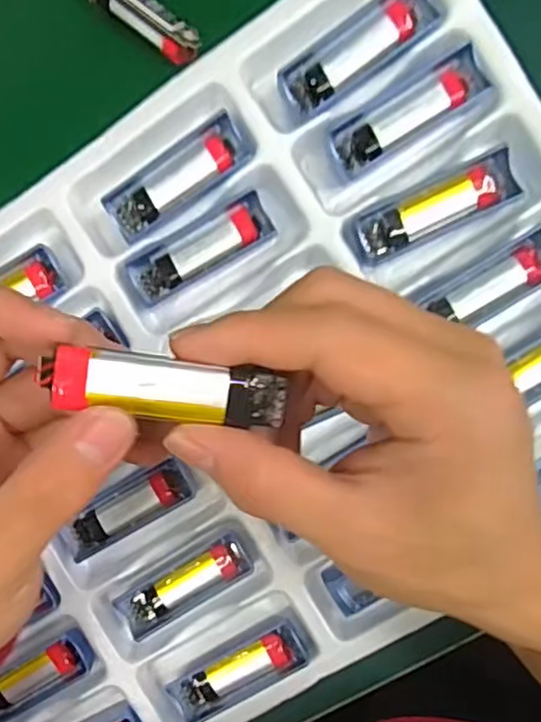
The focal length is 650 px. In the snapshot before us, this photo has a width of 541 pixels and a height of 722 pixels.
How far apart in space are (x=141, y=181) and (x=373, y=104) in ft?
0.409

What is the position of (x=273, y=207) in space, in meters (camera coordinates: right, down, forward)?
(-0.001, -0.080, 0.382)

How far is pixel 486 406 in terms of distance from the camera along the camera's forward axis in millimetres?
167

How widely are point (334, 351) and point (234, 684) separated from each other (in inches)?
9.82

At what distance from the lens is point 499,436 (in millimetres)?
169

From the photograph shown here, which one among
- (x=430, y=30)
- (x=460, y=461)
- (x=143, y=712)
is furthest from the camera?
(x=430, y=30)

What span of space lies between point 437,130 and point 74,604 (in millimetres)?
320

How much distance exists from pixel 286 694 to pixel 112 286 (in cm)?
24.7

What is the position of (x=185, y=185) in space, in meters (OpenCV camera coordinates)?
(-0.048, -0.090, 0.371)

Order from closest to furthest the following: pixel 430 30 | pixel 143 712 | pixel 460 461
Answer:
pixel 460 461 < pixel 143 712 < pixel 430 30

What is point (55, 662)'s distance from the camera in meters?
0.341

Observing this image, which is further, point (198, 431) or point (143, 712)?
point (143, 712)

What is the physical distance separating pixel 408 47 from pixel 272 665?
32.8cm

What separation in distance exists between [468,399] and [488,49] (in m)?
0.258

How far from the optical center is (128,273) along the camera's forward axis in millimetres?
361

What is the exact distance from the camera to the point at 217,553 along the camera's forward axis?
1.137 ft

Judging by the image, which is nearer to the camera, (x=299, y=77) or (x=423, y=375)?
(x=423, y=375)

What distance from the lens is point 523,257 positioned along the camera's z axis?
1.177 feet

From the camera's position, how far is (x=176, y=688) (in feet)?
1.109

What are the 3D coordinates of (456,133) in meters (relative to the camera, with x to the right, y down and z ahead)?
(0.091, -0.109, 0.370)

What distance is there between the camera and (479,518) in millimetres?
172

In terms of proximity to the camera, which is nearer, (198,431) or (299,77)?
(198,431)

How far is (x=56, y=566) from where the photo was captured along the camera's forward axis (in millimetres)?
346
